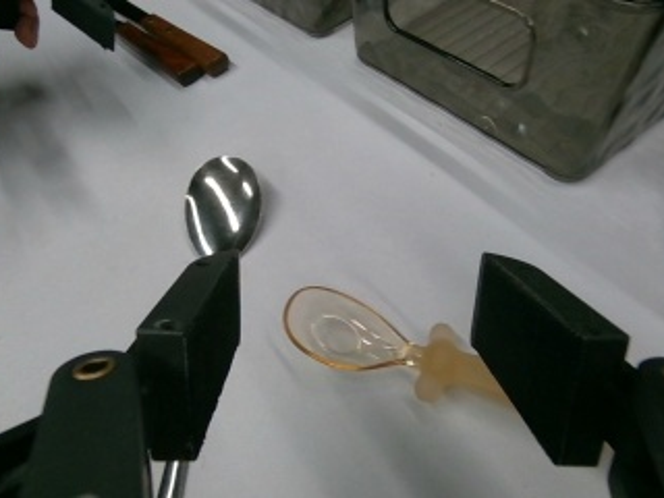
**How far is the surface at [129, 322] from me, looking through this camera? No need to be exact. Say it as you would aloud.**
one hundred eighty-six millimetres

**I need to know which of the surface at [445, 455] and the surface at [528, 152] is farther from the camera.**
the surface at [528, 152]

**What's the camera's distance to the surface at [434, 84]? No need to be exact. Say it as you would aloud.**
two hundred twenty-five millimetres

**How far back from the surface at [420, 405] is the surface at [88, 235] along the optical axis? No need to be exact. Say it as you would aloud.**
sixty-seven millimetres

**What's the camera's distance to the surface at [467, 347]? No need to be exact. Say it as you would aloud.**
one hundred sixty-one millimetres

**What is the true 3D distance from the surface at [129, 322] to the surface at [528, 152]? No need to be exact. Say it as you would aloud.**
one hundred eighty-seven millimetres

